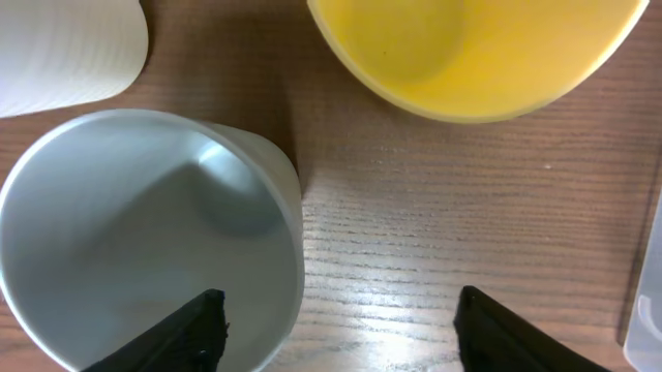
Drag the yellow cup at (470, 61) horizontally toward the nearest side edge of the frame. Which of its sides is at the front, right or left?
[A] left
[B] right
B
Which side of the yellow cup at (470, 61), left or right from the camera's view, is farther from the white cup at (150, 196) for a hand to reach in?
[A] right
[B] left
A
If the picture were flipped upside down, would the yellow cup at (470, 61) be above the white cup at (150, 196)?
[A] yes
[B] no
B
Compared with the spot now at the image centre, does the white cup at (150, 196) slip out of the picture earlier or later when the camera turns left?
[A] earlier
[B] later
B
